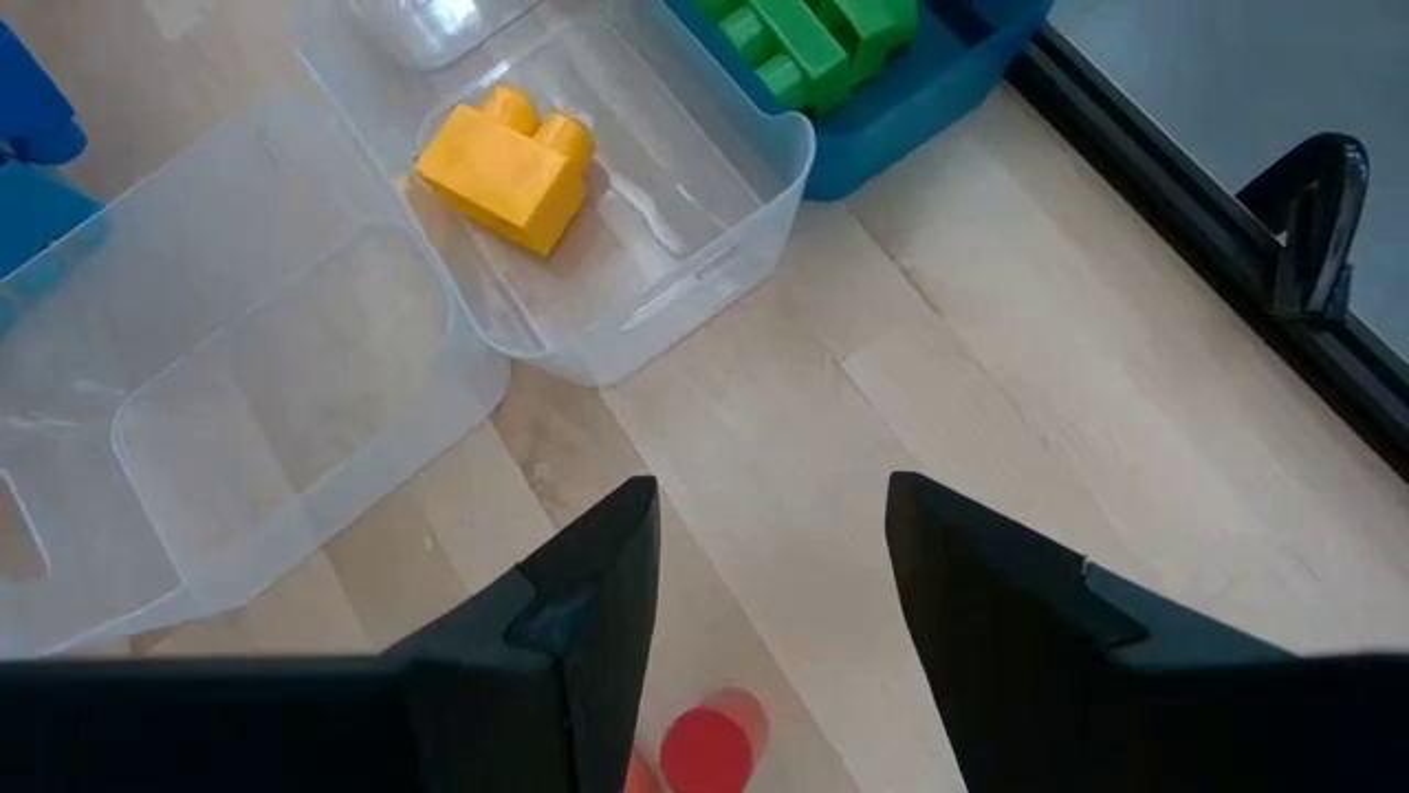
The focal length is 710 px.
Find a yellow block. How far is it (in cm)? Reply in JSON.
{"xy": [507, 170], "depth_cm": 31.1}
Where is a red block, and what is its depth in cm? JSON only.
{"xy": [710, 745], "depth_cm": 22.7}
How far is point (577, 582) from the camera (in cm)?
6.9
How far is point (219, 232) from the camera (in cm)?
31.9
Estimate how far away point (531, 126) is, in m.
0.33
